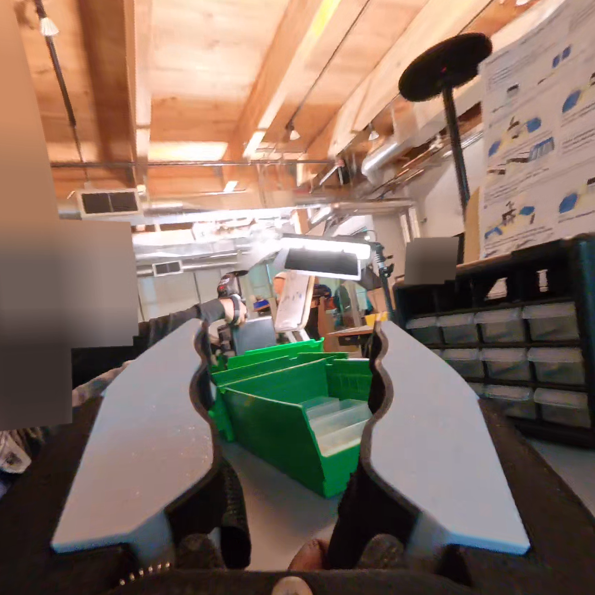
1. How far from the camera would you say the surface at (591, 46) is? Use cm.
Approximately 58.4 centimeters.
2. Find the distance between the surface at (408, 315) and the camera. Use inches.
The depth is 22.6 inches.
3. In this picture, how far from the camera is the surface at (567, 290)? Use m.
The camera is 0.388 meters from the surface at (567, 290).
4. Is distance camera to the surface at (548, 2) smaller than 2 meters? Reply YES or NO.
NO
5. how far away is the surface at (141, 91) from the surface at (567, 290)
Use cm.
approx 382.0 centimeters
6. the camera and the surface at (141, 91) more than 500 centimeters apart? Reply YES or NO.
NO
